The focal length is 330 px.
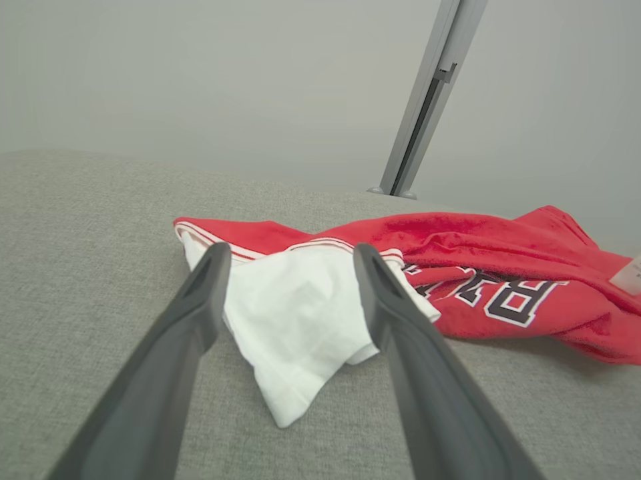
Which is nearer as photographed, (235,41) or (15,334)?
(15,334)

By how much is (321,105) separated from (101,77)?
0.423 m

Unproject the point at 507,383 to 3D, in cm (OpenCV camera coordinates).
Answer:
(11.5, 8.8, 20.6)

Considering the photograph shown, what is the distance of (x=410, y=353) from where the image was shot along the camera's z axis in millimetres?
70

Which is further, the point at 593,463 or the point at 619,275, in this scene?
the point at 619,275

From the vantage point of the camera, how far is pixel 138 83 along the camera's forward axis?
586 mm

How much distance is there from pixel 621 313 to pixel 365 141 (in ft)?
1.713

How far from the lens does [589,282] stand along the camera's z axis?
244 millimetres

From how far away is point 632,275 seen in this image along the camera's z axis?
0.253 m

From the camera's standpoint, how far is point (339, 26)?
54.5 centimetres

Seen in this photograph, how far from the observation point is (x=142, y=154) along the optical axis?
26.27 inches

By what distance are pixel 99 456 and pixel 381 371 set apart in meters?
0.168

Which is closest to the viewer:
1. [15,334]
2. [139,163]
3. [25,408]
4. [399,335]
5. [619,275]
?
[399,335]

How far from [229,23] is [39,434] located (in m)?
0.612

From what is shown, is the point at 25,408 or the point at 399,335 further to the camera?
the point at 25,408

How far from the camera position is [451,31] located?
56.6 centimetres

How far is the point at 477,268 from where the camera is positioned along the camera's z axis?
0.247 meters

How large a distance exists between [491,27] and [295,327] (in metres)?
0.640

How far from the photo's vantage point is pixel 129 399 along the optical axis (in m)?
0.056

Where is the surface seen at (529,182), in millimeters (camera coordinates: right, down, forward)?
(457, -128, 724)

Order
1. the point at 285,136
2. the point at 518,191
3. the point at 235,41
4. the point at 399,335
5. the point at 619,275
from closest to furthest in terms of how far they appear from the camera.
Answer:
the point at 399,335 → the point at 619,275 → the point at 235,41 → the point at 285,136 → the point at 518,191

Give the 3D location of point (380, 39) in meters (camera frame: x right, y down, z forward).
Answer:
(0.105, -0.353, 0.558)

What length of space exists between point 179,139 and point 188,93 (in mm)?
97
